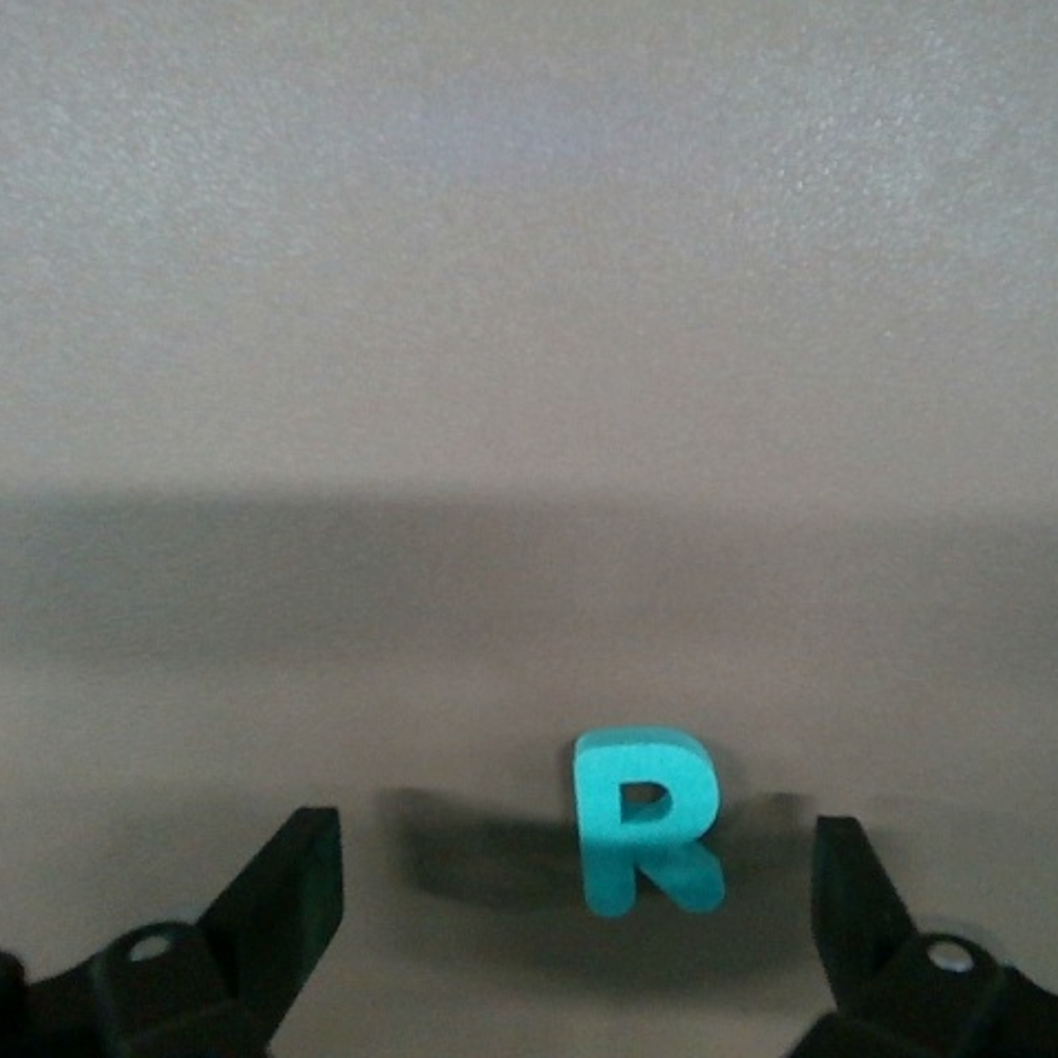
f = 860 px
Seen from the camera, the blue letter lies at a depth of 151mm.
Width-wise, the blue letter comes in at 24mm.
